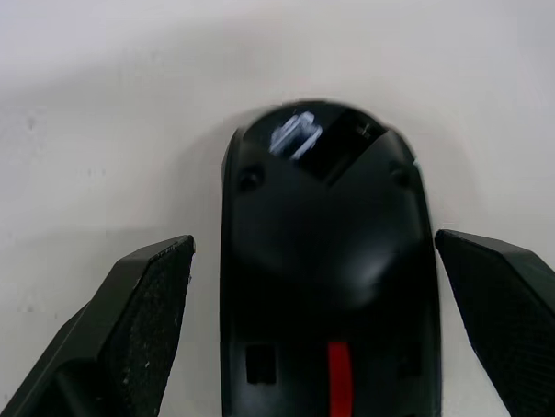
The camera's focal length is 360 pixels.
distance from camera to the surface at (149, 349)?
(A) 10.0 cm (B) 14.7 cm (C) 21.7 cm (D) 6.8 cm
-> (D) 6.8 cm
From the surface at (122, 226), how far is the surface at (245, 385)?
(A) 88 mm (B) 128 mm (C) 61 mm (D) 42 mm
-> (C) 61 mm
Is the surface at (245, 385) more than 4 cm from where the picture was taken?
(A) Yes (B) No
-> (A) Yes
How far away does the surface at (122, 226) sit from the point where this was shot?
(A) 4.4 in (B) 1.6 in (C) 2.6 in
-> (A) 4.4 in
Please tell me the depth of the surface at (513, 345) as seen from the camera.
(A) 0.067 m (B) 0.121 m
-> (A) 0.067 m
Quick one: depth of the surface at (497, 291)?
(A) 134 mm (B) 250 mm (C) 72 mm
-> (C) 72 mm
